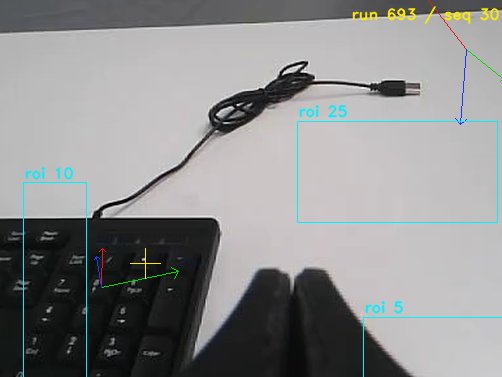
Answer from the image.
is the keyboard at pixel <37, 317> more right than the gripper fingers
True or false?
false
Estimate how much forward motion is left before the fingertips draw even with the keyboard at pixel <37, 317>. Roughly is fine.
It's 17 cm.
